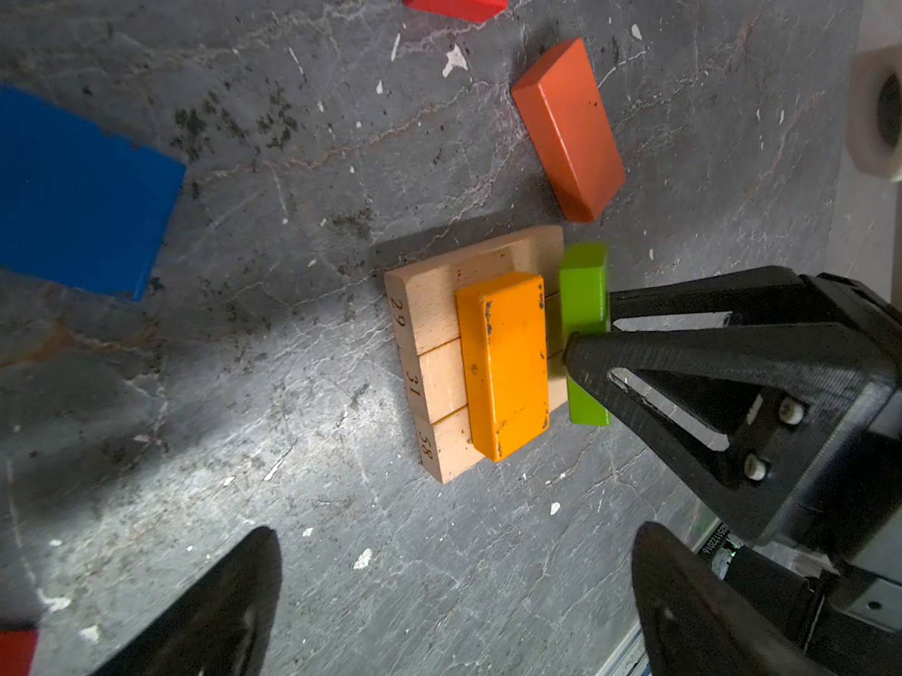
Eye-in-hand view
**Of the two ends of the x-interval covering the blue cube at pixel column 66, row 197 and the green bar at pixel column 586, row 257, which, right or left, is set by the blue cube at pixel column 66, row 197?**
Left

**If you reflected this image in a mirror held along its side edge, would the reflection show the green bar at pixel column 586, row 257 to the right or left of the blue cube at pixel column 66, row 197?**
Left

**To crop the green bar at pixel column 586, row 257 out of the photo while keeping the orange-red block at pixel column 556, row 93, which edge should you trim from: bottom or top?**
Bottom

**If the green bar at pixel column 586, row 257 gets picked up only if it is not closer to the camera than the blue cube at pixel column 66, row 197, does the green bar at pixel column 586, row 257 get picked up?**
Yes

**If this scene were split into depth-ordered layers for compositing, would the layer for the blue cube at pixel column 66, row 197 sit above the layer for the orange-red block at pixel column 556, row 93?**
Yes

